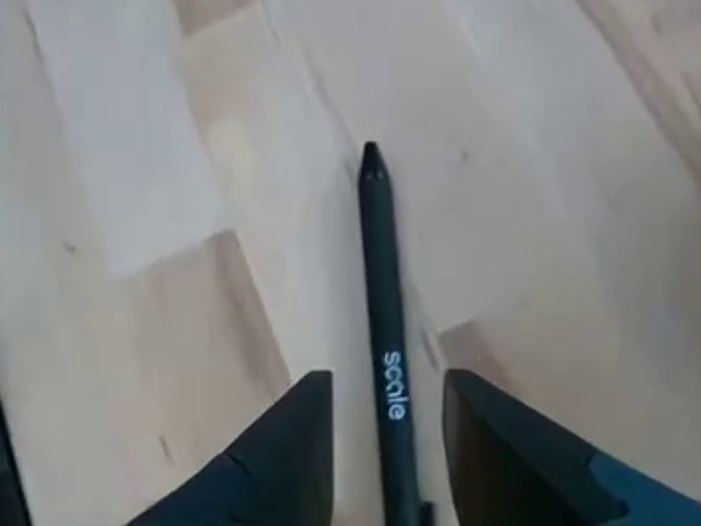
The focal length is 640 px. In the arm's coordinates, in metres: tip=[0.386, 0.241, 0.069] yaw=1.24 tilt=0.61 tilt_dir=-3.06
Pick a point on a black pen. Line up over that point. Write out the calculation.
Black pen: pixel (408, 515)
Going straight down, the gripper lands at: (444, 403)
Gap right in the image: about -0.010 m
Gap up in the image: about -0.029 m
Image right, in the arm's axes = (cos(yaw), sin(yaw)) = (cos(1.24), sin(1.24)) = (0.325, 0.946)
Image up, in the arm's axes = (-sin(yaw), cos(yaw)) = (-0.946, 0.325)
Move = gap right * image right + gap up * image up = -0.010 * (0.325, 0.946) + (-0.029) * (-0.946, 0.325) = (0.024, -0.019) m
New position = tip + move = (0.386, 0.241) + (0.024, -0.019) = (0.410, 0.222) m
Length of the move = sqrt(0.024^2 + (-0.019)^2) = 0.031 m
Lined up already (within 0.02 m)? 0.031 >= 0.02, so no
